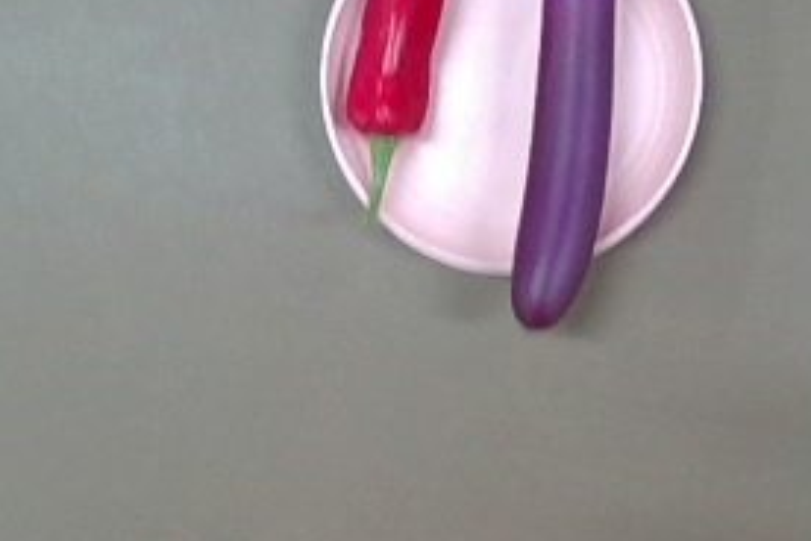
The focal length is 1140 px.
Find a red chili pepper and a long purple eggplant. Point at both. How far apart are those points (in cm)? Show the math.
Red chili pepper: pixel (389, 89), depth ≈ 57.2 cm
Long purple eggplant: pixel (565, 177), depth ≈ 55.6 cm
Difference in the image plane ≈ 10.0 cm
Depth difference = 57.2 - 55.6 = 1.6 cm
Straight-line distance = √(difference in the image plane² + depth difference²) = √(10.0² + 1.6²) = 10.1 cm
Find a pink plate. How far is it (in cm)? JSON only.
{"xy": [456, 186], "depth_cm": 61.5}
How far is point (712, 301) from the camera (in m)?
0.625
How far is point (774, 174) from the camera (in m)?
0.618
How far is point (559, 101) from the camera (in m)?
0.552
